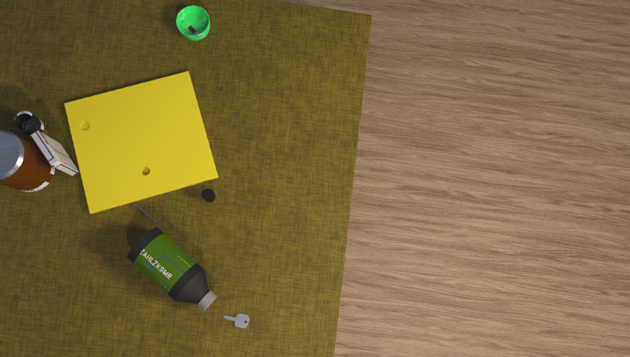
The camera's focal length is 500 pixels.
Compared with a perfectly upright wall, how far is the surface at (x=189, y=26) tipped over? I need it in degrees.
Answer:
90°.
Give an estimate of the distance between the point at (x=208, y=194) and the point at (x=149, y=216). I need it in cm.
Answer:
10 centimetres.
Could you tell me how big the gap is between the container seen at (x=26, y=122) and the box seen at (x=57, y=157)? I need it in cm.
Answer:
3 centimetres.
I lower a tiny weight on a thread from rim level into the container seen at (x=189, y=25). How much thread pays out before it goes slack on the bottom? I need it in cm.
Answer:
2 centimetres.
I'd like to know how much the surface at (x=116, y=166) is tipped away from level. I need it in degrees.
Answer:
0°.
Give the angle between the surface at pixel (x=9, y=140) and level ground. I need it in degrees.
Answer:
1°.
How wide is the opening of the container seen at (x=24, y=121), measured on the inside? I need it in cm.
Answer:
3 centimetres.
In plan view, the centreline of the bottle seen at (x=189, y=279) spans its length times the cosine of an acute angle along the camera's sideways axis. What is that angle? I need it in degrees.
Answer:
41°.
